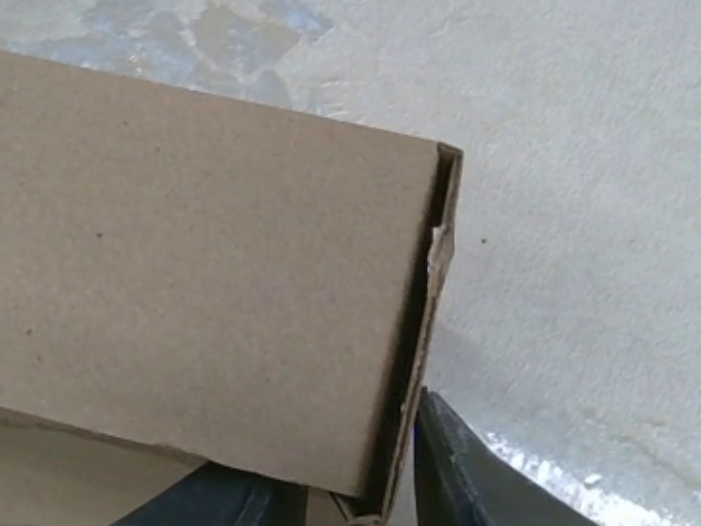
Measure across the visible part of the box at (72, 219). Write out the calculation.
Actual span ≈ 5.0 cm
Edges: (27, 423), (105, 73)
Apparent span = √((105 - 27)² + (423 - 73)²) = 359 px
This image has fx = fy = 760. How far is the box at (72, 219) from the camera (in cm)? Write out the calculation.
Distance = focal length × actual span / apparent span = 760 × 5.0 / 359 = 10.6 cm
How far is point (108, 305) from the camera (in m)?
0.10
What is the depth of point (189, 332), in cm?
9.6
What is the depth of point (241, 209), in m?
0.10
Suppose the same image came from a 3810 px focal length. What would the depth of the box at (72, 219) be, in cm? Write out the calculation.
Distance = focal length × actual span / apparent span = 3810 × 5.0 / 359 = 53.1 cm
